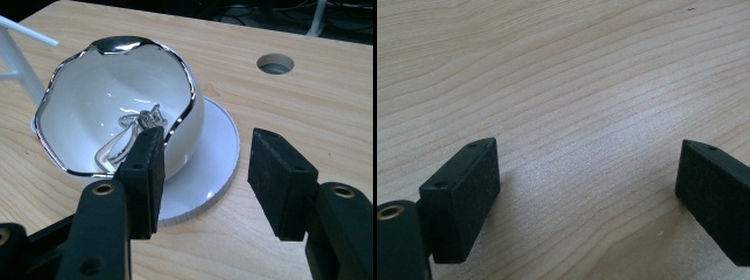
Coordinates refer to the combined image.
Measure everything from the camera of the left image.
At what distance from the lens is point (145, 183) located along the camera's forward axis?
7.4cm

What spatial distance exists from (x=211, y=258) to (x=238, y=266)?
0.070 ft

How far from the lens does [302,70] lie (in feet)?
1.095

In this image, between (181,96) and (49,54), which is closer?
(181,96)

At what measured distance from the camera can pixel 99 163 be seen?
0.766 ft

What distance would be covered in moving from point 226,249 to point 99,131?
16.6cm

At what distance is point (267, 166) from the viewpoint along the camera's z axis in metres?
0.088

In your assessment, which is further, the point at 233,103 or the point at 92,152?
the point at 233,103

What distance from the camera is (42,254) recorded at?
0.204 ft

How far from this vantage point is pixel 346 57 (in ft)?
1.114

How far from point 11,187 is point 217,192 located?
22.1 cm

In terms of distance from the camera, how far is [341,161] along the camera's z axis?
0.243 m

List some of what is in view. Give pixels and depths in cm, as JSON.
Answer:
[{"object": "round base plate", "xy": [215, 157], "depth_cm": 24.6}]

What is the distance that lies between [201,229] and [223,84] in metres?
0.194

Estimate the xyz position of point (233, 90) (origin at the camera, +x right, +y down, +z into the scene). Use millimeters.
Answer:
(61, -64, 325)

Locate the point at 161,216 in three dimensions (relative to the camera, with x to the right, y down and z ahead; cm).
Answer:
(-2.1, 6.5, 21.5)

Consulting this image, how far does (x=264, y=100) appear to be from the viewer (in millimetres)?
306

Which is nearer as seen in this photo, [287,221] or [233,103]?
[287,221]
